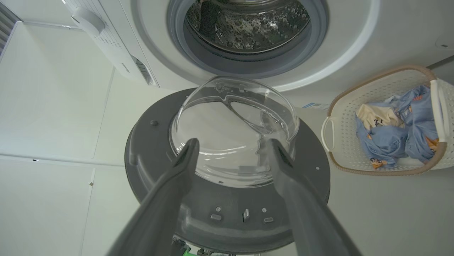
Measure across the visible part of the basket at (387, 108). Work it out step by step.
True size ≈ 22.6 cm
Opposite edges: (387, 72), (387, 175)
Size in pixels = 175 - 72 = 103 px
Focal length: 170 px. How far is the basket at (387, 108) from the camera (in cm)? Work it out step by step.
Depth = focal length × true size / size in pixels = 170 × 22.6 / 103 = 37.3 cm
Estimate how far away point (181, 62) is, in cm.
45.8
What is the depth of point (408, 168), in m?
0.377
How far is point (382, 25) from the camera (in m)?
0.267
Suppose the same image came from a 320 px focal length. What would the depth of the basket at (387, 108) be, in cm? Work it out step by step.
Depth = focal length × true size / size in pixels = 320 × 22.6 / 103 = 70.2 cm
